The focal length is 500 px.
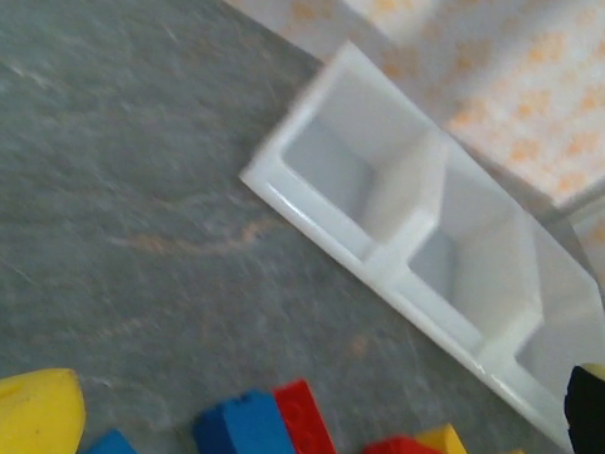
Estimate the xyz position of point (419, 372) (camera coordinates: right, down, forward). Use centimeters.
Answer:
(9.2, 11.4, 38.8)

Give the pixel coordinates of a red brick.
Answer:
(311, 448)

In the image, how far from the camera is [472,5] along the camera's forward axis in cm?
55.5

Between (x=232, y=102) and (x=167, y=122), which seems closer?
(x=167, y=122)

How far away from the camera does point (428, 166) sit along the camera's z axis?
403 mm

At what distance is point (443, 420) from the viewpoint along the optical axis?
377mm

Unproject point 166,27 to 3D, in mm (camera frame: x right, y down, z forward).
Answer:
(-115, -170, 415)

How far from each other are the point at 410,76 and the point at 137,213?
447mm

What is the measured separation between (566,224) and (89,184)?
0.798 m

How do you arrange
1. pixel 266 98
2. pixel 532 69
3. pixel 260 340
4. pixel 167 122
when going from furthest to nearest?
1. pixel 532 69
2. pixel 266 98
3. pixel 167 122
4. pixel 260 340

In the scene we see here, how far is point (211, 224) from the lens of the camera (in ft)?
1.095

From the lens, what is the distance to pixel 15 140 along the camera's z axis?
27.5 cm

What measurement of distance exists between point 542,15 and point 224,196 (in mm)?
468

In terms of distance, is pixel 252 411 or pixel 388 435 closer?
pixel 252 411

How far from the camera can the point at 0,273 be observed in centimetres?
23.6

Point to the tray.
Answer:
(386, 271)

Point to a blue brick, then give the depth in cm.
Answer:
[247, 445], 23.5 cm

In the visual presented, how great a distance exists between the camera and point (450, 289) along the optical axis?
473 millimetres

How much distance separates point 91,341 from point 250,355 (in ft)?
0.304

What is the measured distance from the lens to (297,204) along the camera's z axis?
34.4 centimetres
